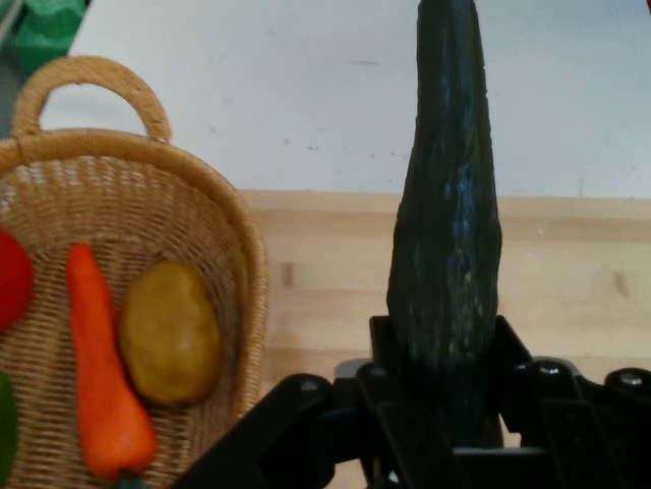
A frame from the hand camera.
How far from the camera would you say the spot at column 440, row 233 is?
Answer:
Roughly 15.8cm
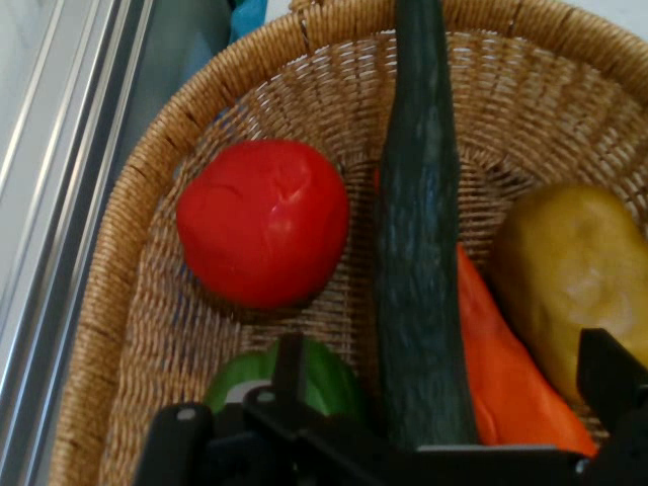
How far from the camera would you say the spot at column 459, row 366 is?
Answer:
Roughly 23.2cm
